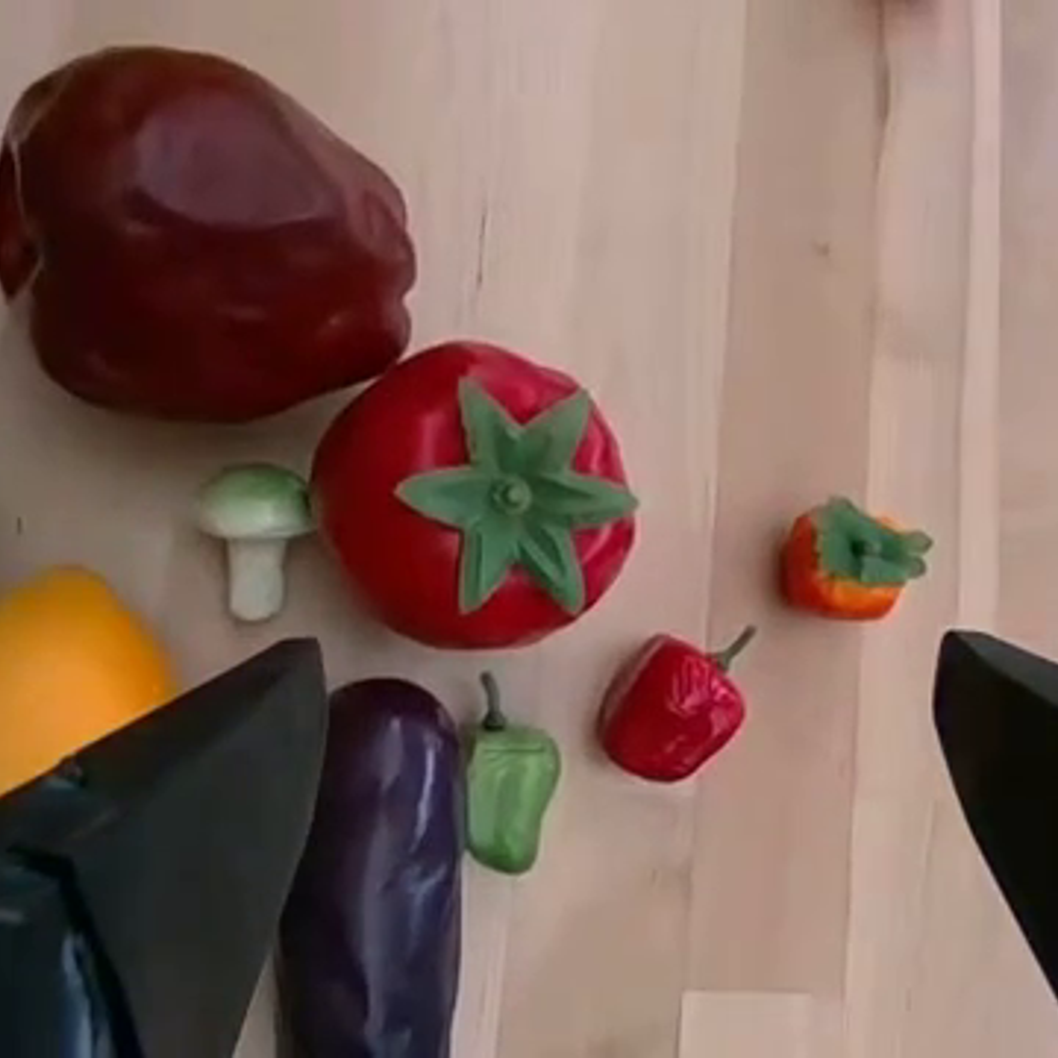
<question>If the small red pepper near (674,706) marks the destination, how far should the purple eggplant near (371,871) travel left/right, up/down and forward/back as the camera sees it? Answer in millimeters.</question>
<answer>67 millimeters to the right, 25 millimeters up and 42 millimeters forward.</answer>
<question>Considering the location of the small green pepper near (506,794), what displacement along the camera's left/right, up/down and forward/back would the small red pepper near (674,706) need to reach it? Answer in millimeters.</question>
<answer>40 millimeters to the left, 18 millimeters down and 13 millimeters back.</answer>
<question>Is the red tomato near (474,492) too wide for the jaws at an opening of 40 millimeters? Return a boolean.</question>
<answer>True</answer>
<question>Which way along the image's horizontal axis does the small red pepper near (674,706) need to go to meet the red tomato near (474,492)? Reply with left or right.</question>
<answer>Left.</answer>
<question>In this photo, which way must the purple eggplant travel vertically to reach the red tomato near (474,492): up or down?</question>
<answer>Up.</answer>
